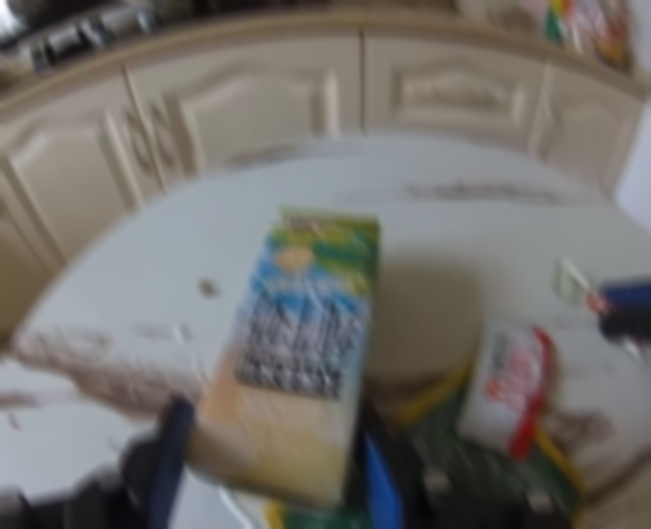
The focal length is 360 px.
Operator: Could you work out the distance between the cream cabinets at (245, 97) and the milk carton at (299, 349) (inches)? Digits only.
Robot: 21.3
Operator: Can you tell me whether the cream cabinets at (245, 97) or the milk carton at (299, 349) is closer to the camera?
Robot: milk carton
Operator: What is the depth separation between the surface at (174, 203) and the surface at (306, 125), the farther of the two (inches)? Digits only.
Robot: 15.8
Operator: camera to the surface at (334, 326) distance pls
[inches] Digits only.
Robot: 4.2
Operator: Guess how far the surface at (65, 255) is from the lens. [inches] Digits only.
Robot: 27.1
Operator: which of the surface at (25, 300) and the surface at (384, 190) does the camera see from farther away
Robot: surface at (25, 300)
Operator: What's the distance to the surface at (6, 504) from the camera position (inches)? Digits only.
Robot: 1.8
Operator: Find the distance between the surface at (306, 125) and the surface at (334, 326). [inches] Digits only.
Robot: 21.7
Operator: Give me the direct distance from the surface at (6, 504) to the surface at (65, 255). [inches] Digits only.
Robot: 32.3
